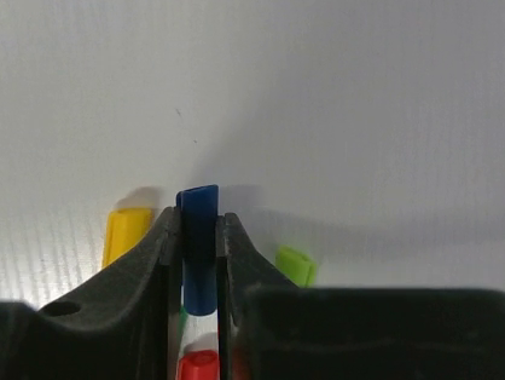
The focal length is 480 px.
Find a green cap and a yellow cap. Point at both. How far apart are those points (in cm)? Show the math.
Green cap: pixel (291, 263), depth ≈ 15.7 cm
Yellow cap: pixel (128, 224), depth ≈ 15.6 cm
Gap in the image plane ≈ 5.5 cm
Depth gap = 15.7 - 15.6 = 0.1 cm
Total distance = sqrt(gap in the image plane^2 + depth gap^2) = sqrt(5.5^2 + 0.1^2) = 5.5 cm
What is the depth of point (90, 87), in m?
0.156
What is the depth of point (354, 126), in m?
0.154
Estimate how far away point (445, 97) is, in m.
0.151
